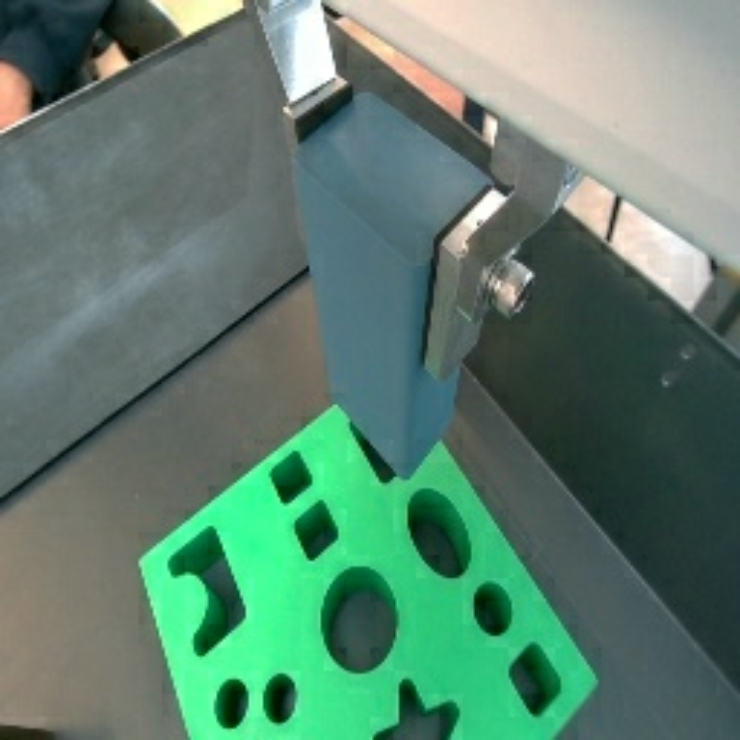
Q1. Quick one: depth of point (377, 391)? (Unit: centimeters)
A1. 16.9 cm

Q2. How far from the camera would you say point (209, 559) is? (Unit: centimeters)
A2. 36.5 cm

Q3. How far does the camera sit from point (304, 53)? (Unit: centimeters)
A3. 12.8 cm

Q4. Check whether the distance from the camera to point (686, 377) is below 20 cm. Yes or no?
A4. no

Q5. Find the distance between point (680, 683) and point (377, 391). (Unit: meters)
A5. 0.321 m

